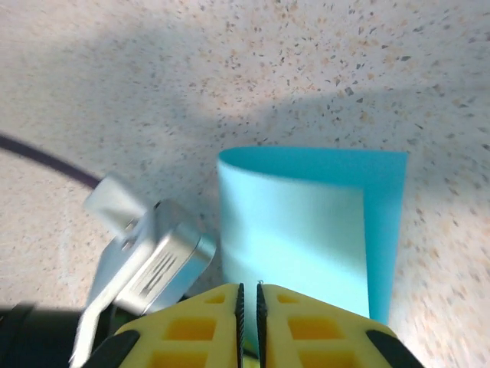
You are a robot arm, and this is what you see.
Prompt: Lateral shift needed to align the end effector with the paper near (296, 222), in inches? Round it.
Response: 1 in right

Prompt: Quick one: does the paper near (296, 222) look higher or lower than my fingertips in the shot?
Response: higher

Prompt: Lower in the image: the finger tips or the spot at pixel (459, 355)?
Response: the spot at pixel (459, 355)

